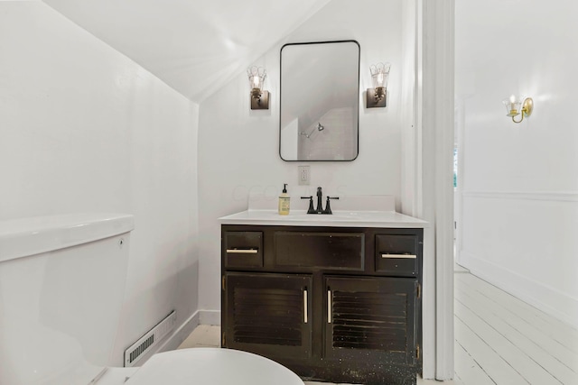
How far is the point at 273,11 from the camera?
1.71m

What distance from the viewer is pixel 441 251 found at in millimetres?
1481

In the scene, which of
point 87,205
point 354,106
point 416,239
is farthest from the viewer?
point 354,106

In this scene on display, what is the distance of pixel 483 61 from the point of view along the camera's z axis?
306cm

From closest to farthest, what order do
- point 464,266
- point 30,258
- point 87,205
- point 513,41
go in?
point 30,258 < point 87,205 < point 513,41 < point 464,266

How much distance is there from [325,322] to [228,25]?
1.63 m

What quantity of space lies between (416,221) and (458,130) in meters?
2.83

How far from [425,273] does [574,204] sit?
1.44 m

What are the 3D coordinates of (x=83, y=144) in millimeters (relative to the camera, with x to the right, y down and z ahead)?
(-768, -179, 1082)

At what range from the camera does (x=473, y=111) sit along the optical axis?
10.7 ft

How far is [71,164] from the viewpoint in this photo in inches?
40.6

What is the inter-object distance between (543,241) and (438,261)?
58.3 inches

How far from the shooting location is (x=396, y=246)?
1359 millimetres

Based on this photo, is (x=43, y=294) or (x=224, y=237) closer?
(x=43, y=294)

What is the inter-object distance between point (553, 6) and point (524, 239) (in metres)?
1.84

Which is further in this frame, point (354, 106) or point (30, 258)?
point (354, 106)

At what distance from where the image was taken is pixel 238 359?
79 centimetres

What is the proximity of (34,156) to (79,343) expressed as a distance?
0.60 m

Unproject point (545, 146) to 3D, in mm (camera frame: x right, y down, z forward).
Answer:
(2022, -362, 2277)

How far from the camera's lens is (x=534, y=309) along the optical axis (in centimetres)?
227

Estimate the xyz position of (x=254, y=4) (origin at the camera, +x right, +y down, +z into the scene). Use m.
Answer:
(-0.19, -1.03, 1.58)

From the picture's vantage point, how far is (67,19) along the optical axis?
100 centimetres

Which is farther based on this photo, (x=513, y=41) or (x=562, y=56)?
(x=513, y=41)
